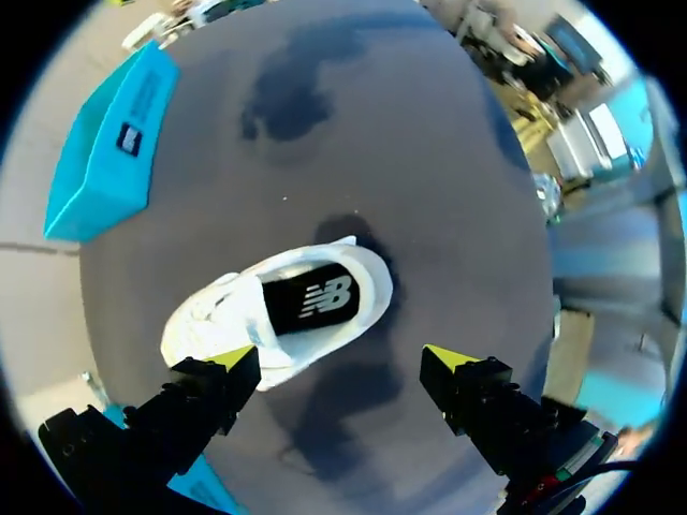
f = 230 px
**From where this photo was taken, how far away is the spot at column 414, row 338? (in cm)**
~25.4 cm

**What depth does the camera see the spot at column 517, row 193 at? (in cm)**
~26.0 cm

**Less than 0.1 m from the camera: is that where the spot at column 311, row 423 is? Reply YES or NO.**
NO

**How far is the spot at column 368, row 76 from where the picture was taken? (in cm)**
~27.0 cm

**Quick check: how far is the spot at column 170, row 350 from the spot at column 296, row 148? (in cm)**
~29.3 cm

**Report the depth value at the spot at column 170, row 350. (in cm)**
~18.9 cm

